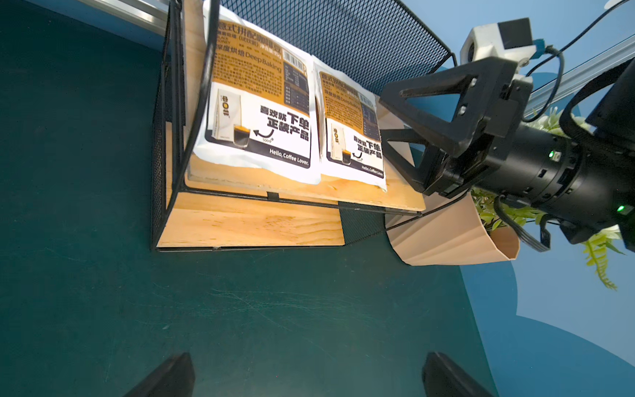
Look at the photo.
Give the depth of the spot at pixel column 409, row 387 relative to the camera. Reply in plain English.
The spot at pixel column 409, row 387 sits about 42.3 cm away.

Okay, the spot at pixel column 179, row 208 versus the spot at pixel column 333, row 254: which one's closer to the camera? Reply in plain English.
The spot at pixel column 179, row 208 is the nearer one.

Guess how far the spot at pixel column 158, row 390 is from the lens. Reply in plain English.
Depth: 7.3 cm.

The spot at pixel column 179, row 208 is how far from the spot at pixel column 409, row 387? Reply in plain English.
Best guess: 46.2 cm.

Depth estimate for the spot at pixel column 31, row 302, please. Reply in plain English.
Approximately 19.7 cm.

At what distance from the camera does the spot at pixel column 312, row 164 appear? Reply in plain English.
About 18.8 cm from the camera.

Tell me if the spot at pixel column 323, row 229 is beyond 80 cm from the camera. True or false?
false

